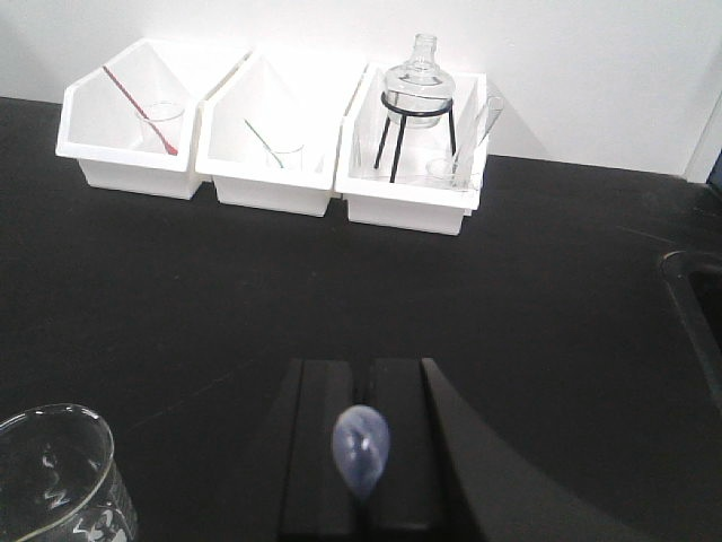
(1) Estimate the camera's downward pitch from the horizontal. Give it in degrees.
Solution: 40
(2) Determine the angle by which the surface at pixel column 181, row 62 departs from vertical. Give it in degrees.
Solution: 7
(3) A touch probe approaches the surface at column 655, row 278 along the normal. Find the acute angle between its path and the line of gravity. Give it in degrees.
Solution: 0
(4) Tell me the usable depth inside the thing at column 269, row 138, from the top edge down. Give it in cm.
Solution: 9.9
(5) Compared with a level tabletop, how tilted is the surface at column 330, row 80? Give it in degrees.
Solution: 85
